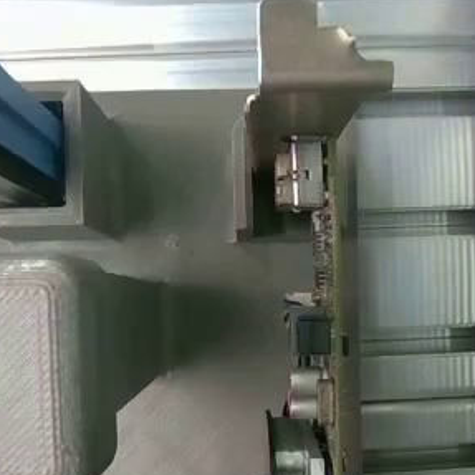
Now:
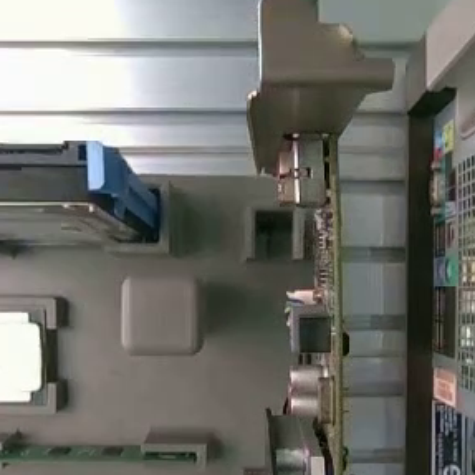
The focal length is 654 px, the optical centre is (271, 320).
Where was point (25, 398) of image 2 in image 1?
out of view
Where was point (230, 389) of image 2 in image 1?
[218, 467]
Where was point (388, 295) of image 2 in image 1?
out of view
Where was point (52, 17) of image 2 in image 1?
out of view
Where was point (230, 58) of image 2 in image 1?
out of view
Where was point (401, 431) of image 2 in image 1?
out of view
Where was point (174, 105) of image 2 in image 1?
out of view
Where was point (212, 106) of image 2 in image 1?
out of view
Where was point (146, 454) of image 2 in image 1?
out of view
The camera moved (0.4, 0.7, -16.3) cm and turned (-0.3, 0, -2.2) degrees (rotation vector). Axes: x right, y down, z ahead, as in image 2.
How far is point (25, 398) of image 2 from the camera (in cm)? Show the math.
In image 1: out of view, so can't triangulate
Depth ≈ 35.9 cm
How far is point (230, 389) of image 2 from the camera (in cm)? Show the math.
In image 1: (218, 467)
Lens distortion: small
Without the rotation = (218, 467) rotated by (0.3, 0, 2.2) degrees = (213, 461)
Shift in y = 461 − 389 = 72 px
Pixels from centre = 461 − 320 = 141 px
Depth = (focal length × move down − pixels from centre × move ahead) ÷ shift = (654 × 0.7 − 141 × (-16.3)) ÷ 72 = (457.8 − (-2298.3)) ÷ 72 = 2756.1 ÷ 72 = 38.3 cm
